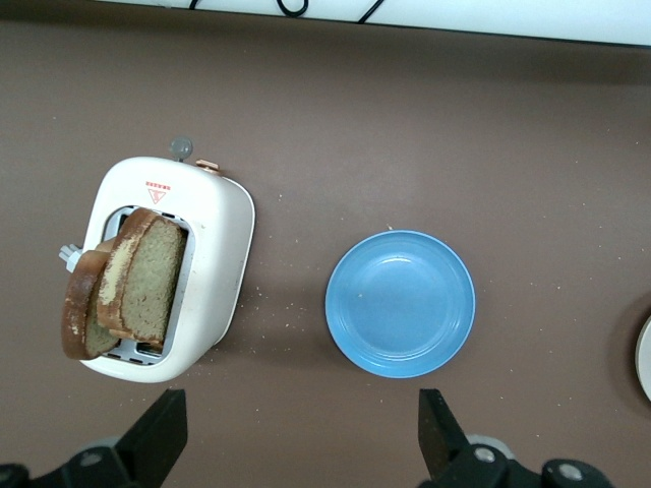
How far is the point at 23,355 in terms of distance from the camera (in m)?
0.54

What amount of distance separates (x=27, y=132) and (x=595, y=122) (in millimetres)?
770

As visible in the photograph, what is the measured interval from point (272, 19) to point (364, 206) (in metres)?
0.28

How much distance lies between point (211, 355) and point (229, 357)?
0.03 metres

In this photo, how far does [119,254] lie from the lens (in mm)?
295

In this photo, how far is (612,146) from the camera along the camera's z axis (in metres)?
0.54

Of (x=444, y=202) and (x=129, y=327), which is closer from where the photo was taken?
(x=129, y=327)

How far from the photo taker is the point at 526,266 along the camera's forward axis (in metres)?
0.55

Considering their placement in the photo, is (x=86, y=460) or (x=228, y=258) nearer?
(x=86, y=460)

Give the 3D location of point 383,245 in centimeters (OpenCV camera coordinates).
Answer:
(7.4, -0.4, 52.9)

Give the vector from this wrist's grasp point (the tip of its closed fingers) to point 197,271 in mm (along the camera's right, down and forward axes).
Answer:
(-116, -40, 214)

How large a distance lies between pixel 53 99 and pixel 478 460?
0.64 metres

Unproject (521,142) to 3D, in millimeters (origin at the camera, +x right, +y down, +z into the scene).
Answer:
(263, -145, 536)

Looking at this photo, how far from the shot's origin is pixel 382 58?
1.732 ft

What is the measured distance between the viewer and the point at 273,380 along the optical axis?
1.801ft

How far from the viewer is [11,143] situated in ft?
1.72

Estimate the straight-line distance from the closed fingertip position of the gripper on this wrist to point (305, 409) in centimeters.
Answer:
42.1

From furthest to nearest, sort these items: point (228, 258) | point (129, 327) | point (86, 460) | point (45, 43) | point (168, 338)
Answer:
point (45, 43) > point (228, 258) > point (168, 338) > point (129, 327) > point (86, 460)

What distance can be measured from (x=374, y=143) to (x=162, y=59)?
1.004ft

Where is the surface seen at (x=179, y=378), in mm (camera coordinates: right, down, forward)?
(-208, 182, 547)

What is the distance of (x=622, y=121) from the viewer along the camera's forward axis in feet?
1.76

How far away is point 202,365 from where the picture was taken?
0.55m

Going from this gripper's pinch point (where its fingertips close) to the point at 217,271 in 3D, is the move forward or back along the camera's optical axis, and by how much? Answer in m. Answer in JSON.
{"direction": "forward", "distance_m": 0.230}

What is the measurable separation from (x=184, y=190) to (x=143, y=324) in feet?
0.42

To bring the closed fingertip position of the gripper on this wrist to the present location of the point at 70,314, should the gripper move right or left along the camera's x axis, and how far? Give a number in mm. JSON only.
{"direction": "left", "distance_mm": 192}

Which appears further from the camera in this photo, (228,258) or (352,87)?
(352,87)

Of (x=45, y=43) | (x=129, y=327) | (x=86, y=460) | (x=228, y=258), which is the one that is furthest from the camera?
(x=45, y=43)
